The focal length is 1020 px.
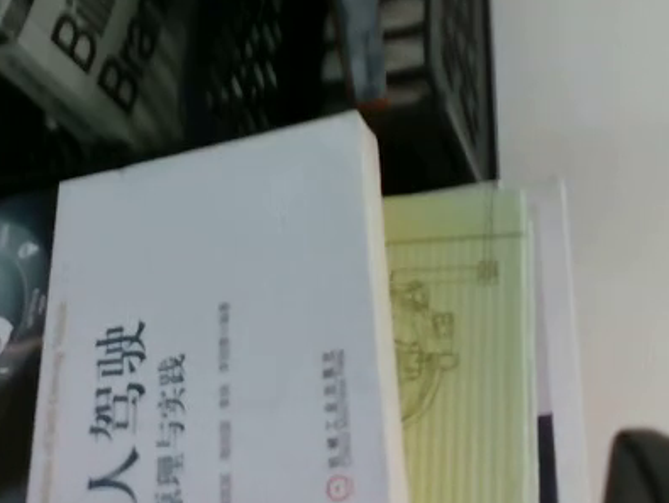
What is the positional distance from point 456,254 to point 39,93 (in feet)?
0.563

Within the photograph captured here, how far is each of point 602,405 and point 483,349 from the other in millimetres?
85

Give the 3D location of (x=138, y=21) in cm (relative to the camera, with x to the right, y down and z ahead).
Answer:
(-7.8, -9.2, 40.3)

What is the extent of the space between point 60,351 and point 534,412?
138 mm

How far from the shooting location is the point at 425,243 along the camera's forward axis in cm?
29.9

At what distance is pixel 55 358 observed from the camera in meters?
0.305

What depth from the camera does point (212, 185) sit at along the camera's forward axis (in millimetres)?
310

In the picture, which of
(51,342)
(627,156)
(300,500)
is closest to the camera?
(300,500)

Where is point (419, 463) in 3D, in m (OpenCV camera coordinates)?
(0.022, 0.054, 0.267)

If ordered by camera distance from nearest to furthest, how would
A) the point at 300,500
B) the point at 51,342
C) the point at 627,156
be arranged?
the point at 300,500
the point at 51,342
the point at 627,156

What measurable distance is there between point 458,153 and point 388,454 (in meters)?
0.108

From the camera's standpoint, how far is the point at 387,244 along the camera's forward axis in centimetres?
30.3

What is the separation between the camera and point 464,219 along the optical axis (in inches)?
11.76

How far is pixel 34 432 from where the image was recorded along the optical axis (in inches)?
11.69

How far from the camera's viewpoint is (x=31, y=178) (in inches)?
13.55

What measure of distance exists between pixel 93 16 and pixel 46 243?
0.331ft

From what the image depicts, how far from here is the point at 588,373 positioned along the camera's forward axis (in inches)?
13.82

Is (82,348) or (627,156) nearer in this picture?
(82,348)

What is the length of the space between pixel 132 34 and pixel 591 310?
0.202 metres

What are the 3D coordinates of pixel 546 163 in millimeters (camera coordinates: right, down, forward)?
(79, -33, 392)

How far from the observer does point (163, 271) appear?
30.2cm

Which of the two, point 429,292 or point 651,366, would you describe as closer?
point 429,292

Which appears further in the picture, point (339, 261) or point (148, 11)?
point (148, 11)
